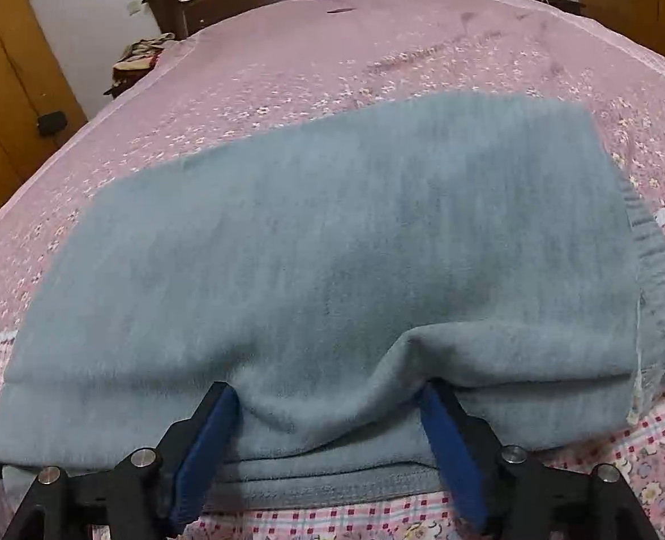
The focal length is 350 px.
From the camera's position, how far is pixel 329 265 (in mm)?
119

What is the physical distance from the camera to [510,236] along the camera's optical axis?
0.359ft

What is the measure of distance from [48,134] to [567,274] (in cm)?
292.0

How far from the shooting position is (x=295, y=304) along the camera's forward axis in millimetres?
116

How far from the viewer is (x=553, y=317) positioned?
92 millimetres

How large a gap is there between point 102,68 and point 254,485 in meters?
2.98

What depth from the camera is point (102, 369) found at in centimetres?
12.8

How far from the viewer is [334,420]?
0.310 ft

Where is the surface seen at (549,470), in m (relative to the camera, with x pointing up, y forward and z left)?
(-0.045, 0.060, -0.051)

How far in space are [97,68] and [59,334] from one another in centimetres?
289.0

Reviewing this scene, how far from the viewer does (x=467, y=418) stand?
0.262 ft

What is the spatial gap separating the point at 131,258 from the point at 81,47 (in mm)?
2933

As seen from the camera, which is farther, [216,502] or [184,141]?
[184,141]

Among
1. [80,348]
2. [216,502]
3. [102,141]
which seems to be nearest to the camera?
[216,502]

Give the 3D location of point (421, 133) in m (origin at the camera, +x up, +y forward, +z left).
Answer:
(0.064, 0.153, -0.042)

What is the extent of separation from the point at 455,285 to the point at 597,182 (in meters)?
0.08

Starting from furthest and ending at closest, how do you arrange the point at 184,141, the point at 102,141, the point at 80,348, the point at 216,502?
the point at 102,141
the point at 184,141
the point at 80,348
the point at 216,502

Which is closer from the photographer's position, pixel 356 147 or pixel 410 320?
pixel 410 320

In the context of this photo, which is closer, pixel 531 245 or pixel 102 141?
pixel 531 245

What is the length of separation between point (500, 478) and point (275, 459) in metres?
0.07

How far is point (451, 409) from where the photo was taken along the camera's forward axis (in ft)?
0.28

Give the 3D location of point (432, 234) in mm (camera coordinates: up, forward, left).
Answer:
(12, 115, -34)

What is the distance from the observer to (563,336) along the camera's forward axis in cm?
8.7
